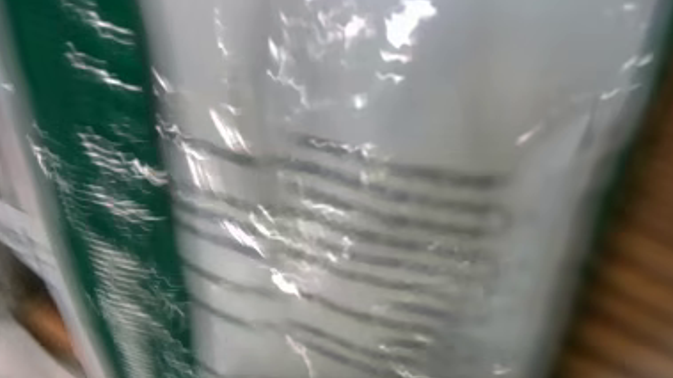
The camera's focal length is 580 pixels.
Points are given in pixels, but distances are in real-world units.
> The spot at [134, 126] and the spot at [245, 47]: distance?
2.5 cm
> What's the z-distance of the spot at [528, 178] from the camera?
Maybe 6.5 cm.
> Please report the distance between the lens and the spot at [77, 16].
8.0 cm or so.
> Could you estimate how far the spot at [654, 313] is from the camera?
That's 6.7 cm.
